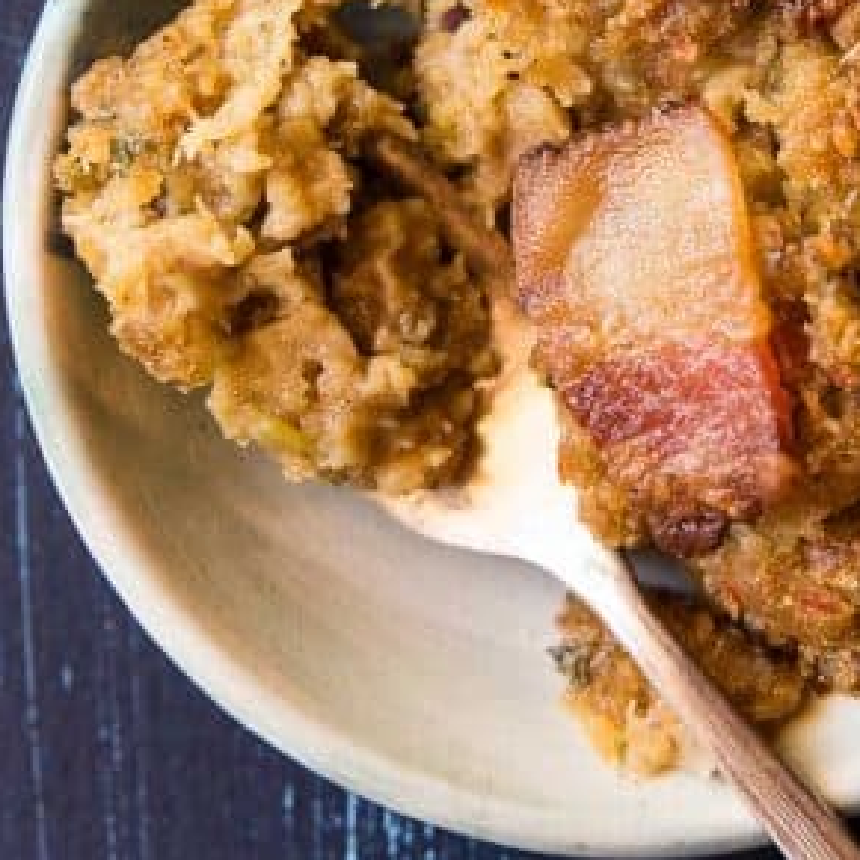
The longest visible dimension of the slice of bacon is 4.0 cm.
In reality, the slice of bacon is 2.2 cm wide.
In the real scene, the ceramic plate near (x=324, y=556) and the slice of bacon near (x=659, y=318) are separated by 5.2 cm, point to point.
